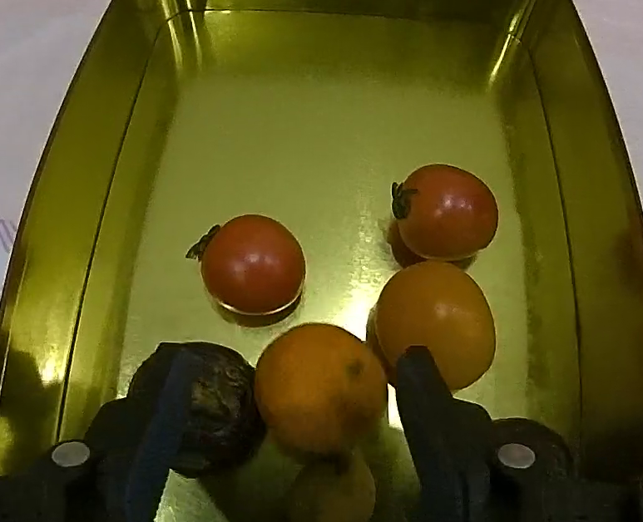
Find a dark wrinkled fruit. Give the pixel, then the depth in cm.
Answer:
(218, 412), 13.0 cm

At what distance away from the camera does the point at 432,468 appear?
82 millimetres

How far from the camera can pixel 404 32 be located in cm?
21.1

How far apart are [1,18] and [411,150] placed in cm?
23.2

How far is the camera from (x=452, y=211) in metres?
0.15

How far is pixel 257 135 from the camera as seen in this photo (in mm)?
189

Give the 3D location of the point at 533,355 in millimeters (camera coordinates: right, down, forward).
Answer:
(72, 33, 161)

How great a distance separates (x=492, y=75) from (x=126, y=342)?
7.14 inches

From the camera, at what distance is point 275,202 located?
179mm

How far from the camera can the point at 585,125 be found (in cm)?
16.1

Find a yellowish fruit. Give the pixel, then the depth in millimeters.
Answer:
(332, 495), 128 millimeters

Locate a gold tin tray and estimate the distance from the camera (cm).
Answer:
[330,92], 19.8 cm

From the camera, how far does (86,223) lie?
16.0 cm

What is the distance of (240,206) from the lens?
178 millimetres

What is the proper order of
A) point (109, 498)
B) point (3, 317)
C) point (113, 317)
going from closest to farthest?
point (109, 498)
point (3, 317)
point (113, 317)

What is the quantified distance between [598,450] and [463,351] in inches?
2.35

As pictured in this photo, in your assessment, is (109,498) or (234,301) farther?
(234,301)

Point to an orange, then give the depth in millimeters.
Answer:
[319, 391], 126 millimeters

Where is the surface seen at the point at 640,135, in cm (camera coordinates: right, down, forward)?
(14.8, -5.4, 19.7)

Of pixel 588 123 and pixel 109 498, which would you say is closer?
pixel 109 498

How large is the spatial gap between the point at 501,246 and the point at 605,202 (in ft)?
0.14
